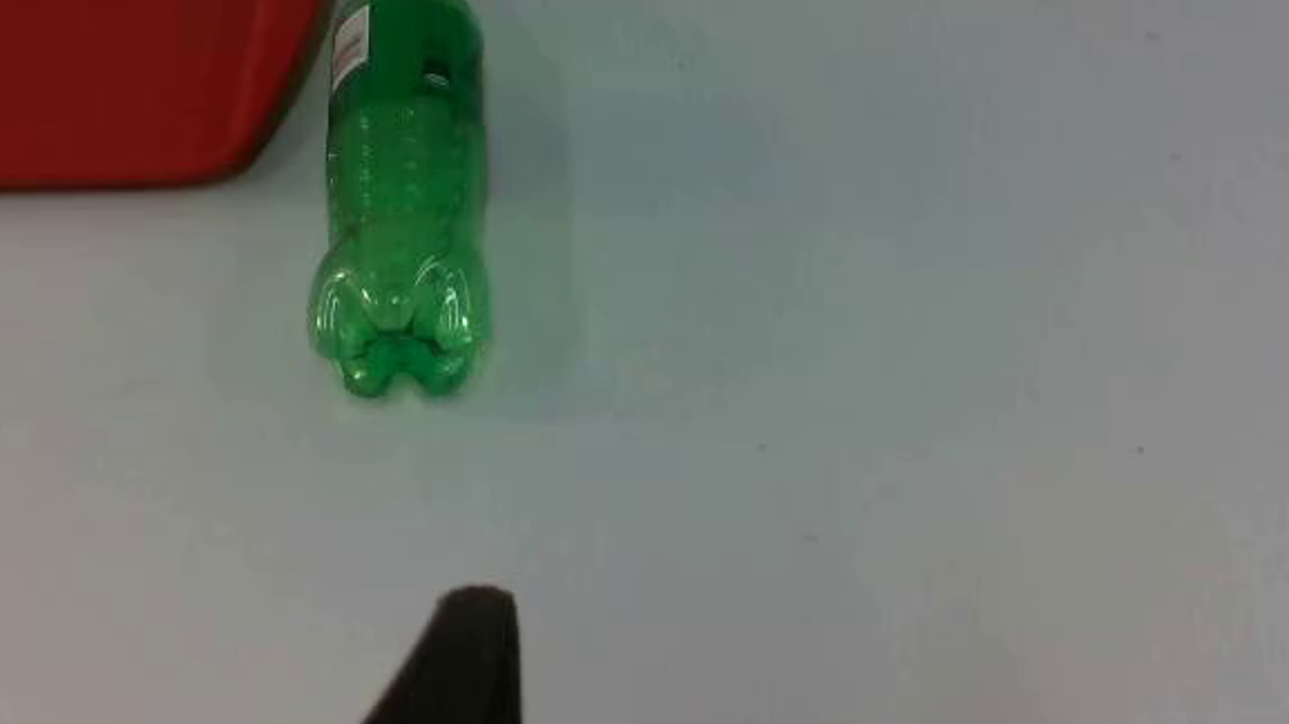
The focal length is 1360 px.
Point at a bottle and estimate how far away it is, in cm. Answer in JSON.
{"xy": [398, 291], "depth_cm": 45.0}
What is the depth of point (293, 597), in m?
0.433
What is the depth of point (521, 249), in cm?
52.4
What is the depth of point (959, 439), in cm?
46.4
